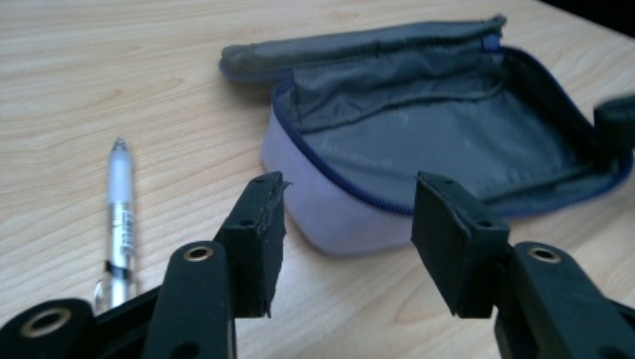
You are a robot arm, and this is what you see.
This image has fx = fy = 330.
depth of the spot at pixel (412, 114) About 0.231m
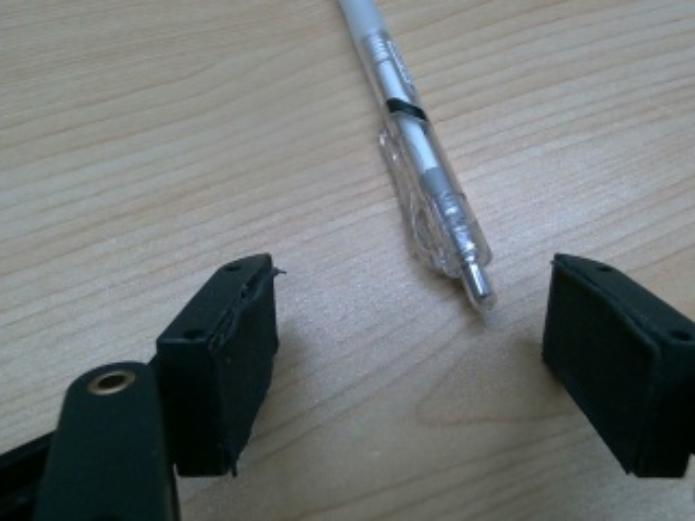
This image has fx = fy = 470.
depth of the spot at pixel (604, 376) About 0.069m
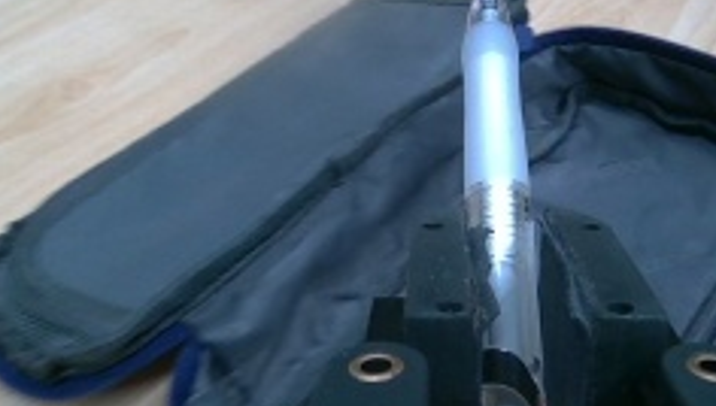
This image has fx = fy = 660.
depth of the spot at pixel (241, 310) About 0.186m
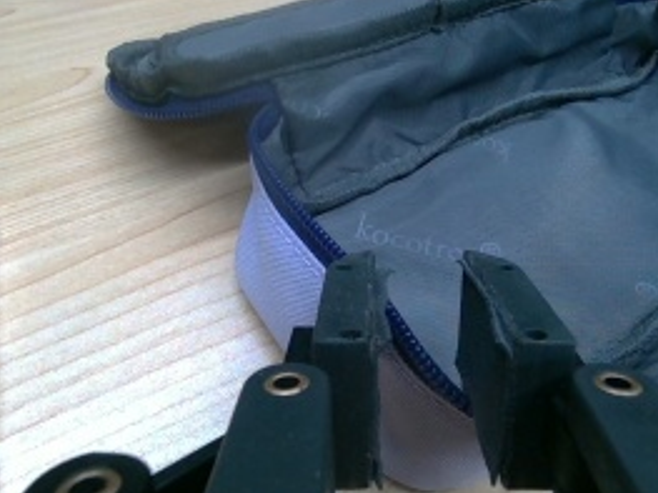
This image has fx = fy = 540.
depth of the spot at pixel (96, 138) About 0.201m
